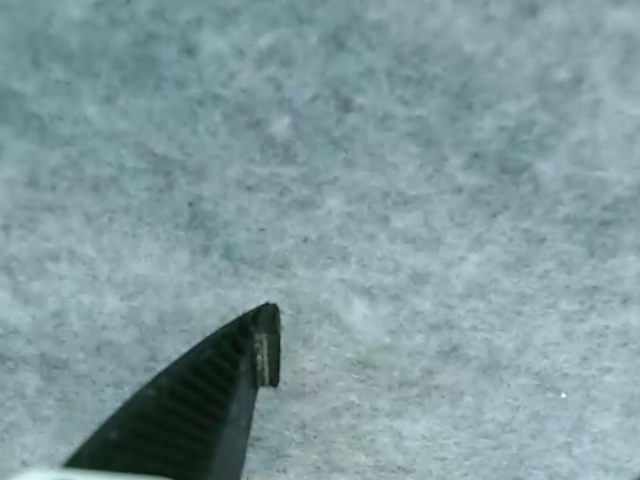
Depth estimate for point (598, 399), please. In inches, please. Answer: 5.9 in
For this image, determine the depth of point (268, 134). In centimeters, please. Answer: 11.3 cm
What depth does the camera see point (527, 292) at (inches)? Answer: 5.2 in
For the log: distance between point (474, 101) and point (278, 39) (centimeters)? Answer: 4.2 cm
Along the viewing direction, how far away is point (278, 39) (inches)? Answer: 4.0 in
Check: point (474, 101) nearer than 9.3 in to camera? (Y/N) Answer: Y
